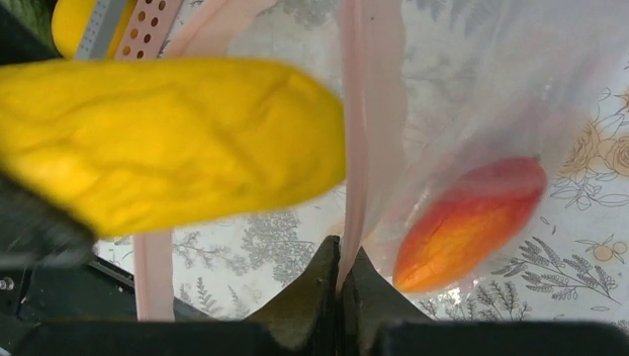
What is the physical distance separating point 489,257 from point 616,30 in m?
0.173

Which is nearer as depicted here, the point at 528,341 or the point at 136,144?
the point at 528,341

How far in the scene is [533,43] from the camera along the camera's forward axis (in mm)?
293

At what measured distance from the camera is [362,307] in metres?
0.083

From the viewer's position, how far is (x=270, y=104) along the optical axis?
11.5 centimetres

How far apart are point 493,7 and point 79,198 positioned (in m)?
0.293

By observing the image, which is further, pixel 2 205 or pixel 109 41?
pixel 109 41

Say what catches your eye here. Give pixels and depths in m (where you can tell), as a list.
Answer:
- zipper (352, 96)
- red-orange mango (467, 221): 0.267 m

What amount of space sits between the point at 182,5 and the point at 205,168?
0.322 meters

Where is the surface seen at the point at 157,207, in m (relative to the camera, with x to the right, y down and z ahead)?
(-0.040, 0.008, 0.115)

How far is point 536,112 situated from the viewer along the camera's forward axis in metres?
0.293

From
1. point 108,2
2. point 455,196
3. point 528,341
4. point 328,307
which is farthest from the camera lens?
point 108,2

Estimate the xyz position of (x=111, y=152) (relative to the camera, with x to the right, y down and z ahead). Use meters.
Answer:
(-0.048, -0.006, 0.108)

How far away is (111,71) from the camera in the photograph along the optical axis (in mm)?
113

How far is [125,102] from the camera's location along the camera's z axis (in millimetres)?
109

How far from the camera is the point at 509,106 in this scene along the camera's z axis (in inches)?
11.74

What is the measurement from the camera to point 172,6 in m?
0.374

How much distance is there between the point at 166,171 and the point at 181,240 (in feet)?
0.985
